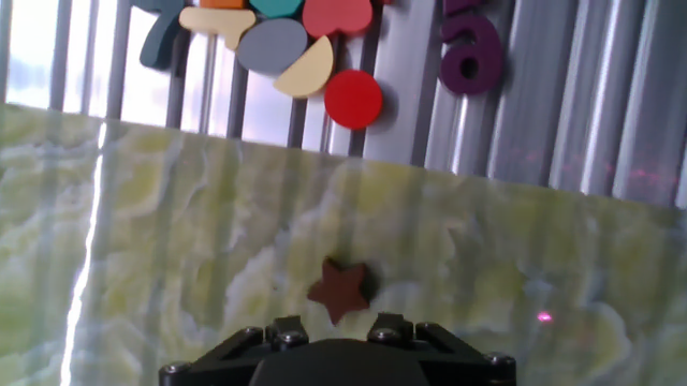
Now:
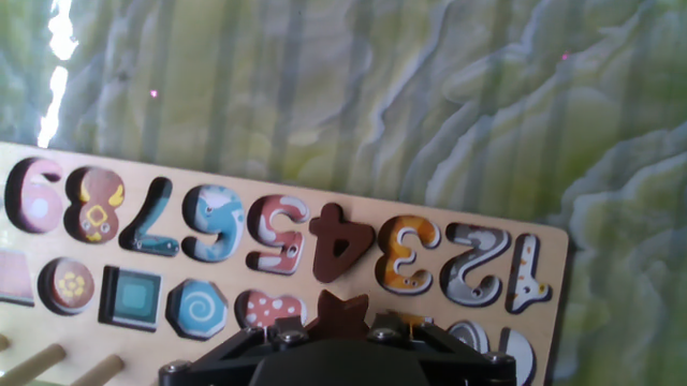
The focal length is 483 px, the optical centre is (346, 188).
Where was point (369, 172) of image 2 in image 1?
out of view
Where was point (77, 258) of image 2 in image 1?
out of view
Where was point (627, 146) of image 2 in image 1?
out of view
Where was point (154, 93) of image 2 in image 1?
out of view
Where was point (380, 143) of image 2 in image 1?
out of view
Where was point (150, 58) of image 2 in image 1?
out of view
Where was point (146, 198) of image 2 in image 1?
out of view
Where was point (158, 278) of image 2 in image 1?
out of view
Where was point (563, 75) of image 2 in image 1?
out of view
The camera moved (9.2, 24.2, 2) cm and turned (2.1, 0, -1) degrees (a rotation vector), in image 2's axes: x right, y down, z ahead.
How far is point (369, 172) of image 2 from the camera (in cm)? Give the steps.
In image 1: out of view, so can't triangulate
Depth ~ 29.1 cm
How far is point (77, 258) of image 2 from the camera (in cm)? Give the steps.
In image 1: out of view, so can't triangulate
Depth ~ 30.1 cm
